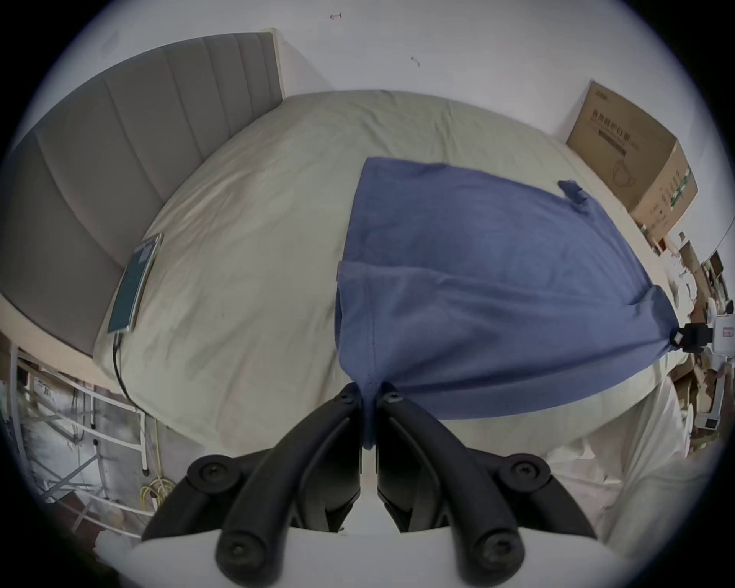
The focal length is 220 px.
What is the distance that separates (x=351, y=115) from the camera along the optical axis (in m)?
0.439

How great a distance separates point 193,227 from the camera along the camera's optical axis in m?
0.238

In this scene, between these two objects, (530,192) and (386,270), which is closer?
(386,270)

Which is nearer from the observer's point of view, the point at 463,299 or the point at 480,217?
the point at 463,299

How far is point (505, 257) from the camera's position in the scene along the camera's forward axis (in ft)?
0.689

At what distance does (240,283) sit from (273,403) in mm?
121

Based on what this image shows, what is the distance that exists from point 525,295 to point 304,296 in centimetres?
21.8

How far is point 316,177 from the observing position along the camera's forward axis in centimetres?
28.1

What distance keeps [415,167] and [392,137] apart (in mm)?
136

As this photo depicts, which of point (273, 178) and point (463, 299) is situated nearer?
point (463, 299)

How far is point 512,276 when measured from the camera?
0.199m

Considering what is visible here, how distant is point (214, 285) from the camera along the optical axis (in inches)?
7.57

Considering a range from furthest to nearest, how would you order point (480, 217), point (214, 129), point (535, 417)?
point (214, 129), point (480, 217), point (535, 417)

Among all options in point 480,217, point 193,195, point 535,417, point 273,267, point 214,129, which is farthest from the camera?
point 214,129

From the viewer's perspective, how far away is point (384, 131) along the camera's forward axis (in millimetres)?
376

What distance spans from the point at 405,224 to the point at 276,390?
8.24 inches

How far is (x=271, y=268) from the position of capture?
20.2 cm

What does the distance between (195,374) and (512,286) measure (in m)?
0.315

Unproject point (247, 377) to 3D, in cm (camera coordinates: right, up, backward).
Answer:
(-9.7, -6.6, -15.0)

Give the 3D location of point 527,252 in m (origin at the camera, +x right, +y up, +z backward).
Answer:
(0.193, 0.051, -0.215)

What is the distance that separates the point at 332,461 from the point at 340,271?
0.160m

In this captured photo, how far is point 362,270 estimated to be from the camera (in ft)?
0.662

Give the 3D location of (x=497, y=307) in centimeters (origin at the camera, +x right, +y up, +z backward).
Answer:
(12.1, -1.2, -18.1)
